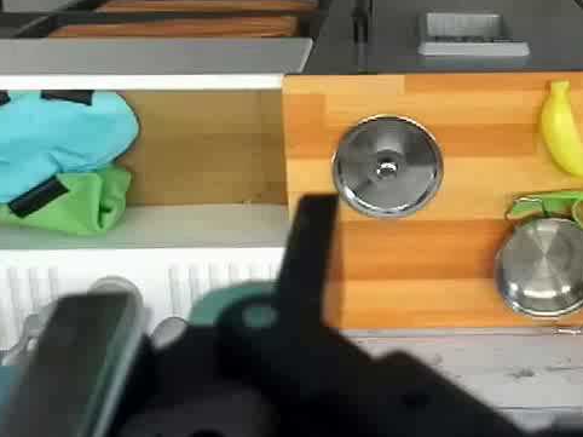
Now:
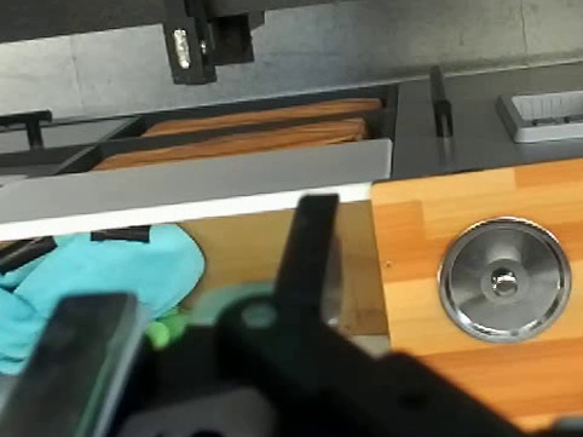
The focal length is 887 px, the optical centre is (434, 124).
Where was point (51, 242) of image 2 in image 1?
[5, 96]
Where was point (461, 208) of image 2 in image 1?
[357, 104]
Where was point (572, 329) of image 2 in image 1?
[439, 213]
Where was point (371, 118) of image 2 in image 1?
[304, 17]
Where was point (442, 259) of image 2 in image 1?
[336, 144]
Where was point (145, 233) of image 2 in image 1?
[89, 96]
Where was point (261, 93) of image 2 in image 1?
out of view
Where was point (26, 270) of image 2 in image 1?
out of view
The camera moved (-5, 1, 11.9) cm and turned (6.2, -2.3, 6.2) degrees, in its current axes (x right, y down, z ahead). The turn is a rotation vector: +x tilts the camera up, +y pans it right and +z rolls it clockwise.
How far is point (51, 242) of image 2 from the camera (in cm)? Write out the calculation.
In image 1: (5, 96)
Lens distortion: small
With the camera's turn undone = (5, 96) rotated by (-6.2, 2.3, -6.2) degrees = (51, 236)
Parallax in y = 236 − 242 = -6 px, too small to triangulate
Estimated depth ≈ 73.1 cm
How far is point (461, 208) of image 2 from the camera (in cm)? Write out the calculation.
In image 1: (357, 104)
Lens distortion: small
With the camera's turn undone = (357, 104) rotated by (-6.2, 2.3, -6.2) degrees = (396, 206)
Parallax in x = 396 − 461 = -65 px
Pixels from centre = 396 − 434 = -38 px
Depth = (focal length × move right − pixels from centre × move ahead) ÷ parallax = (887 × (-5) − (-38) × 11.9) ÷ (-65) = (-4435 − (-452.2)) ÷ (-65) = -3982.8 ÷ (-65) = 61.3 cm
